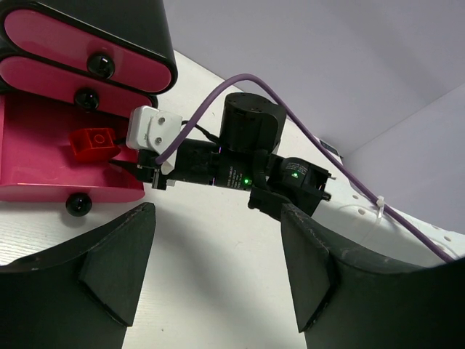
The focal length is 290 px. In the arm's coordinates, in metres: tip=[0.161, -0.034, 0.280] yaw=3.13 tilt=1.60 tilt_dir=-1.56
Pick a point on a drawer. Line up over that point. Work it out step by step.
Drawer: pixel (26, 74)
Spot straight below the gripper: (67, 319)
Gap right in the picture ≈ -0.149 m
Gap up in the picture ≈ 0.211 m
Picture right, in the arm's axes = (cos(yaw), sin(yaw)) = (cos(3.13), sin(3.13)) = (-1.000, 0.012)
Picture up, in the arm's axes = (-sin(yaw), cos(yaw)) = (-0.012, -1.000)
Move = gap right * picture right + gap up * picture up = -0.149 * (-1.000, 0.012) + 0.211 * (-0.012, -1.000) = (0.146, -0.213) m
Target = tip + move = (0.161, -0.034) + (0.146, -0.213) = (0.307, -0.247) m
Length of the move = sqrt(0.146^2 + (-0.213)^2) = 0.258 m
Lined up to begin with (within 0.02 m)? 0.258 >= 0.02, so no
